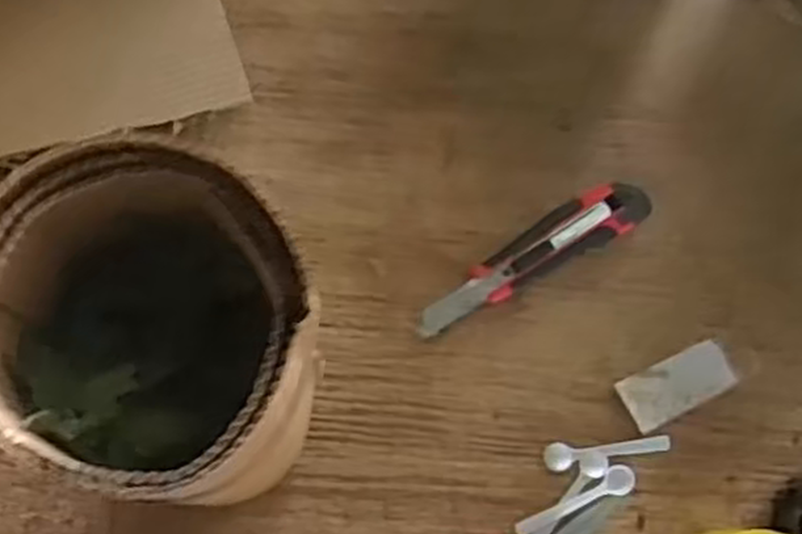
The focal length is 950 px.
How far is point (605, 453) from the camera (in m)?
0.68
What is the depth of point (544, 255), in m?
0.68
